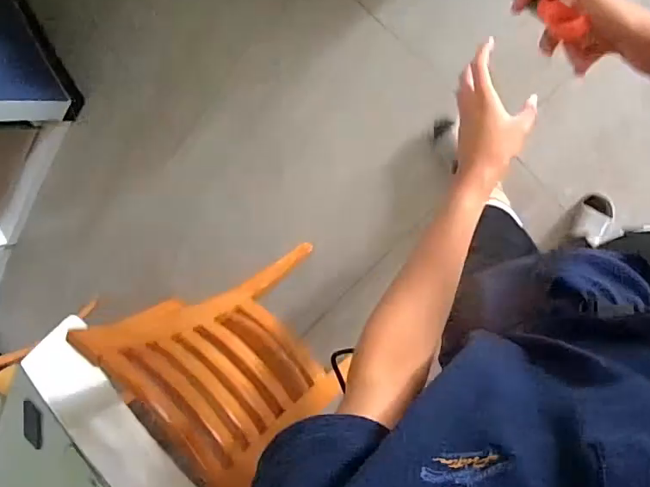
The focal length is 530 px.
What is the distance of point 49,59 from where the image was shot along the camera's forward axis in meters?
2.045

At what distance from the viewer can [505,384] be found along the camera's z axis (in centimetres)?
35.3

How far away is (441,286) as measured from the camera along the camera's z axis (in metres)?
0.506

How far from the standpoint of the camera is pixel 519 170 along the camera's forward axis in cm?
146.2

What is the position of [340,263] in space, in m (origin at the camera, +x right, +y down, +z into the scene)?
(0.050, 0.062, 1.680)

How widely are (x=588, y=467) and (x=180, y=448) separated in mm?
765

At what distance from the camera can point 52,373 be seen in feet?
4.588

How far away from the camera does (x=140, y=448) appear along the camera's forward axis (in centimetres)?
140.5

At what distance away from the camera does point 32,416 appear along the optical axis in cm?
137.8

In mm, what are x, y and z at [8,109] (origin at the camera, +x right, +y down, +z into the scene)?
(-1456, -577, 2023)

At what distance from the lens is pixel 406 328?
0.466 meters

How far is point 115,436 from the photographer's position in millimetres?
1401

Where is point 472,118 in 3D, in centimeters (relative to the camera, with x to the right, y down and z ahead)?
(16.6, -14.3, 57.6)
